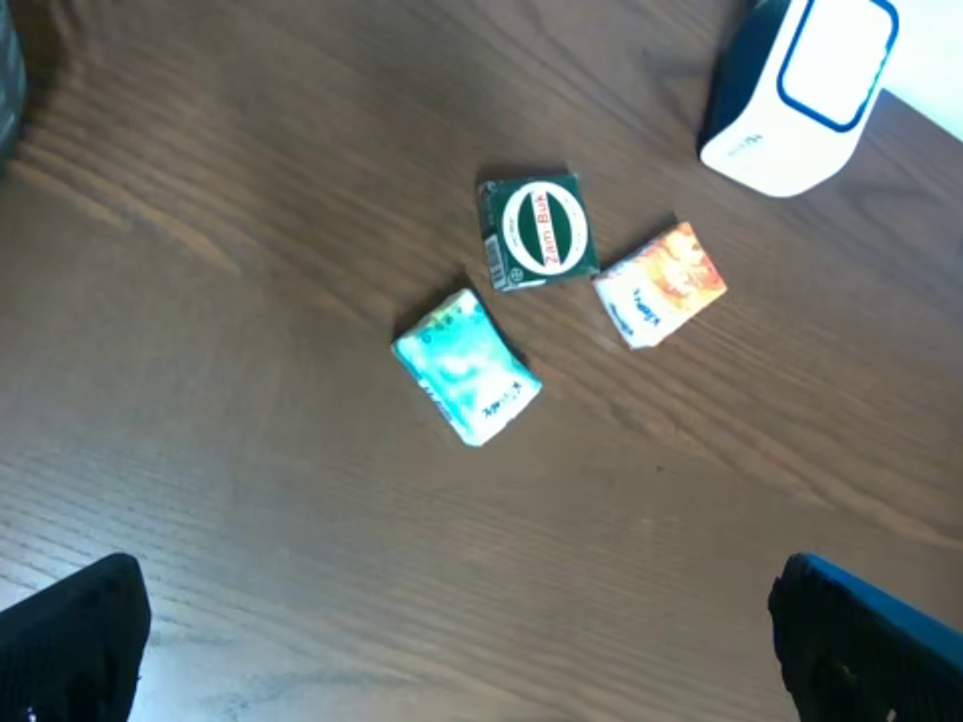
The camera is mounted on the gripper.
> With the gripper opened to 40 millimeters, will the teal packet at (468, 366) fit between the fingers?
No
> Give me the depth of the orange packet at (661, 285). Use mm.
The orange packet at (661, 285) sits about 414 millimeters away.
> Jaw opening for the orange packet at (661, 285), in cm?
My estimate is 5.5 centimeters.
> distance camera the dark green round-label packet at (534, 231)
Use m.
Depth: 0.390 meters.
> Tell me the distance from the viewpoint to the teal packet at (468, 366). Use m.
Maybe 0.361 meters.
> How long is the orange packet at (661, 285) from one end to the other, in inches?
It's 3.1 inches long.
